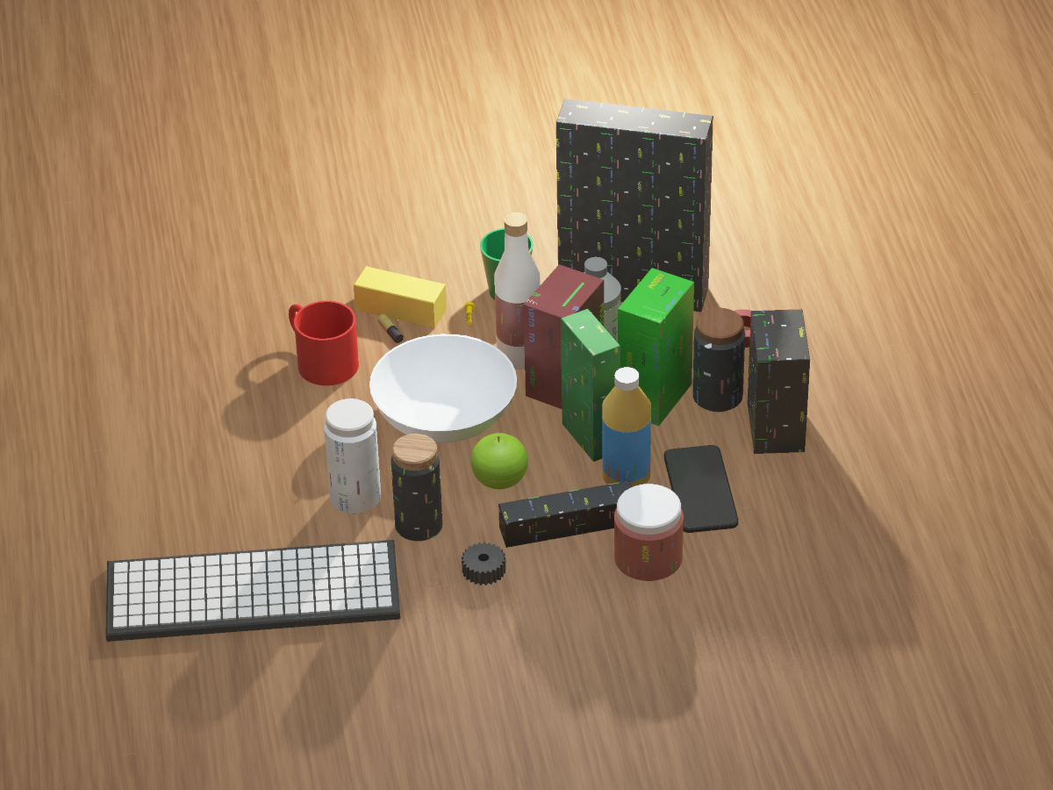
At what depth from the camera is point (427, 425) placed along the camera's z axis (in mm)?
4001

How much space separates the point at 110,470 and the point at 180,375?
200 mm

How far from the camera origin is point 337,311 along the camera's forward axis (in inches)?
160.73

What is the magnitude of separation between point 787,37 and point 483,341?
0.90 metres

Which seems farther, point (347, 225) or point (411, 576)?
point (347, 225)

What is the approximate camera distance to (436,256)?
4.27 metres

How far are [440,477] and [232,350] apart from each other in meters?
0.47

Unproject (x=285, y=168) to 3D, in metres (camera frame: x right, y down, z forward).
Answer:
(-0.349, -0.327, 4.429)

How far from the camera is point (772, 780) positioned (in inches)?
139.19

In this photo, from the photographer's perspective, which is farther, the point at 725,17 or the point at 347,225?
the point at 725,17

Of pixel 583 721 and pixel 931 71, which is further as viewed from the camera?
pixel 931 71

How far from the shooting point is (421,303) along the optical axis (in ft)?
13.55

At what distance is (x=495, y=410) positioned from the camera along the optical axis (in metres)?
4.00

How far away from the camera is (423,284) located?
4152 mm

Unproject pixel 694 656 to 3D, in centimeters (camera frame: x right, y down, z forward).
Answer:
(20.2, 31.5, 368.6)

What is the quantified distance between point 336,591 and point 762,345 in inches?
24.51

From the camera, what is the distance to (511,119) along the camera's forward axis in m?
4.51
